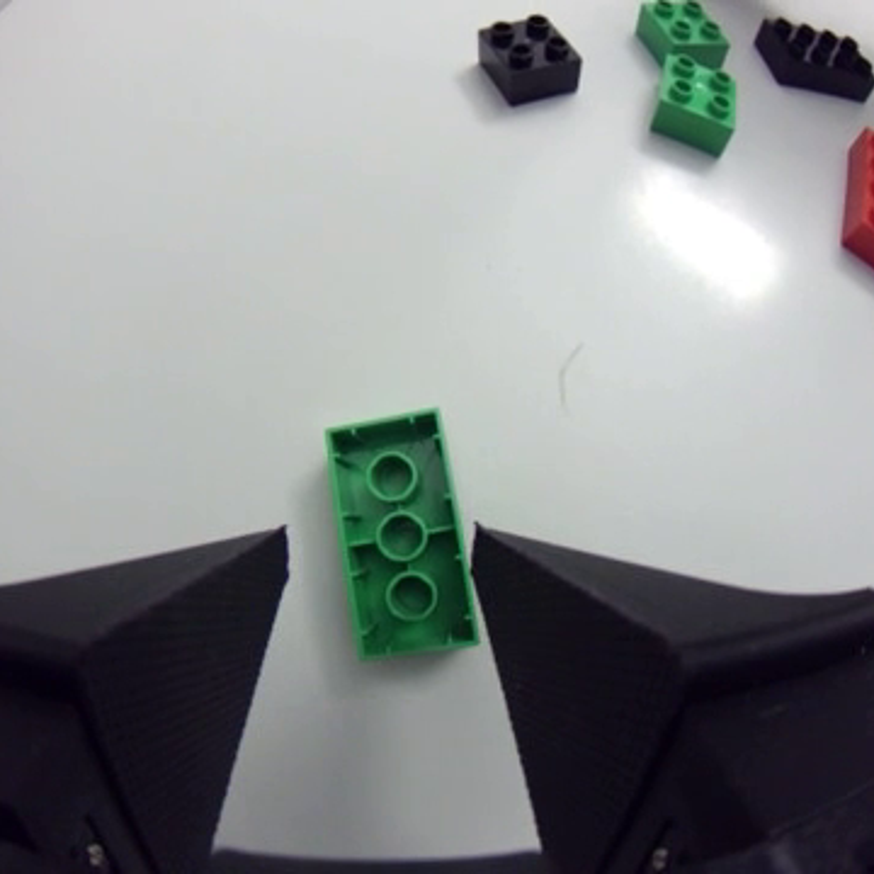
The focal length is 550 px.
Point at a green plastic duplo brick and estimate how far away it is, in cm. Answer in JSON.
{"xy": [396, 518], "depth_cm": 14.3}
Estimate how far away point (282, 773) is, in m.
0.15
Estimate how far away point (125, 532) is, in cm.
17.6
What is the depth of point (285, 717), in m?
0.15
